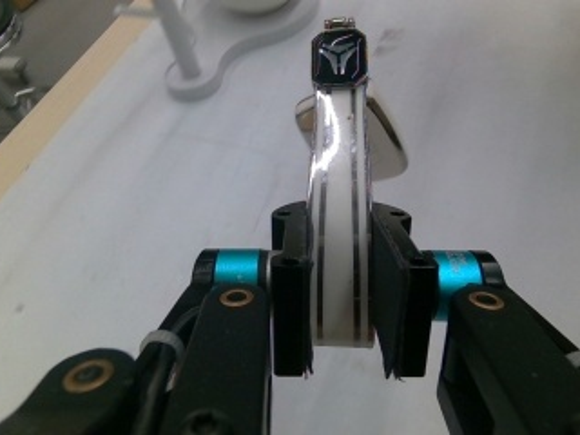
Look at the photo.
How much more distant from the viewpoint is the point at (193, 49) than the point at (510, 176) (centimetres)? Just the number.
7.4
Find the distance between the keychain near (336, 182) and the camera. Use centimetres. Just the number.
9.2
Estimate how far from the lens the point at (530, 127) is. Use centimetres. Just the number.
34.0
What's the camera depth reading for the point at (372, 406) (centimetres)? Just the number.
24.0
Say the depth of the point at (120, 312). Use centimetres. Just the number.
29.2
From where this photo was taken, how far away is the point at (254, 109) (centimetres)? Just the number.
38.9
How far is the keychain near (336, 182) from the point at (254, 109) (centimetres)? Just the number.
31.6
